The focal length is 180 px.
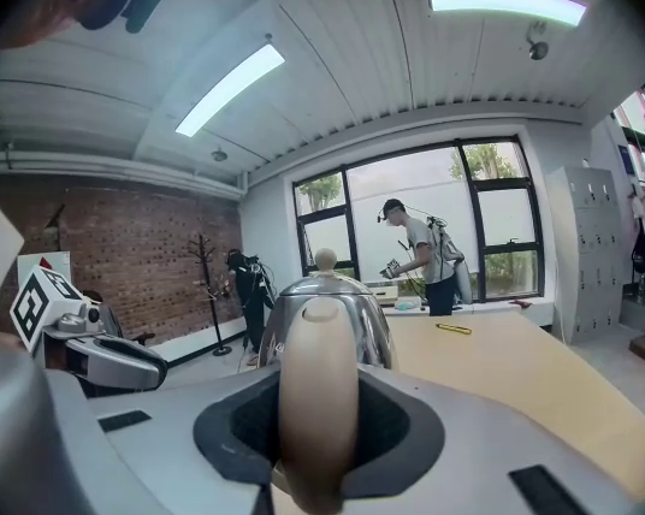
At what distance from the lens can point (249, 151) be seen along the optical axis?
2383 mm

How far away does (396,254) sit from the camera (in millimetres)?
2411

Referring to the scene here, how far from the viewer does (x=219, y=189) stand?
2540mm

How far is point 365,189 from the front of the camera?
2.563 meters

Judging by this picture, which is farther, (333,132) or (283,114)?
(333,132)

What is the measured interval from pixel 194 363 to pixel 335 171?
11.317 feet

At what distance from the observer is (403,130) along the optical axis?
1.982m

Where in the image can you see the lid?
[321,280]

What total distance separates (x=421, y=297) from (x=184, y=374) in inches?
128.65

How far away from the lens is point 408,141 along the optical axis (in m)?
2.070

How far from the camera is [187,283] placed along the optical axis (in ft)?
7.257

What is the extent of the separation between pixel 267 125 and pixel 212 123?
0.663 m

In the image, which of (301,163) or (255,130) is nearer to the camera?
(255,130)

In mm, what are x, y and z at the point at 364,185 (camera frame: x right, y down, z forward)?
(609, -1060, 2567)

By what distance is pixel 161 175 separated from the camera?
173.7 cm

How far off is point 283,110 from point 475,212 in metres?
2.584

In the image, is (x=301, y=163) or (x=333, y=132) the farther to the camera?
(x=301, y=163)

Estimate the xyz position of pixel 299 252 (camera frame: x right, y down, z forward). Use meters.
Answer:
(-0.387, -0.091, 2.974)
